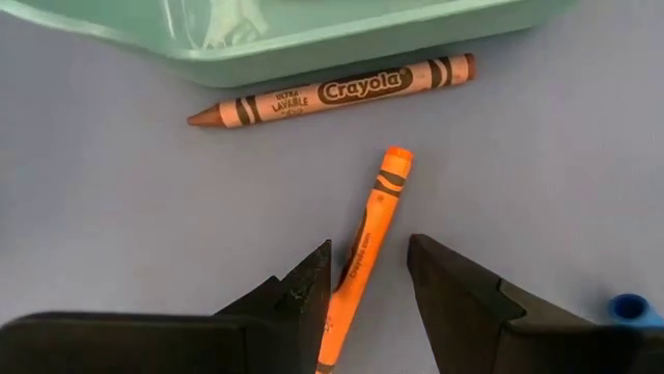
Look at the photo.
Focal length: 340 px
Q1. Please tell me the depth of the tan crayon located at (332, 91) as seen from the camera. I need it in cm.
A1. 10.0 centimetres.

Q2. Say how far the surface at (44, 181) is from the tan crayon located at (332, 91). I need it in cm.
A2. 9.9 centimetres.

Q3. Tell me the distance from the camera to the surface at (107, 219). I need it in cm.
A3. 10.8 centimetres.

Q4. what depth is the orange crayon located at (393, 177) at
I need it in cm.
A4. 9.7 centimetres.

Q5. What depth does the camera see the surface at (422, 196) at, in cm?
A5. 10.4 centimetres.

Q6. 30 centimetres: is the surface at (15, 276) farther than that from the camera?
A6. Nope.

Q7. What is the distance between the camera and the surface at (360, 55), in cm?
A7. 9.3 centimetres.

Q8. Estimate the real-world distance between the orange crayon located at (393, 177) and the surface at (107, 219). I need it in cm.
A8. 9.3 centimetres.

